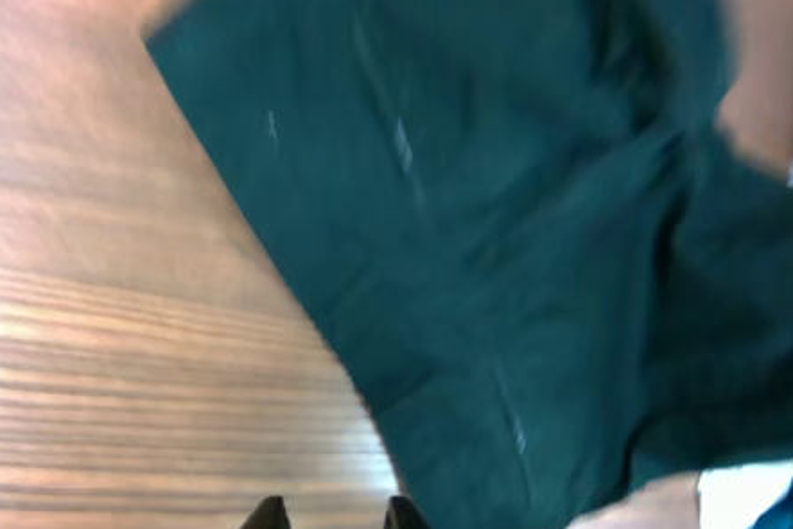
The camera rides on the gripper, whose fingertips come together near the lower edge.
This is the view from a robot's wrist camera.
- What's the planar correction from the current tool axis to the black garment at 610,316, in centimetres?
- 20.0 centimetres right and 11.7 centimetres down.
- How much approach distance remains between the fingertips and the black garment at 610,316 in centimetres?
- 32.0 centimetres.
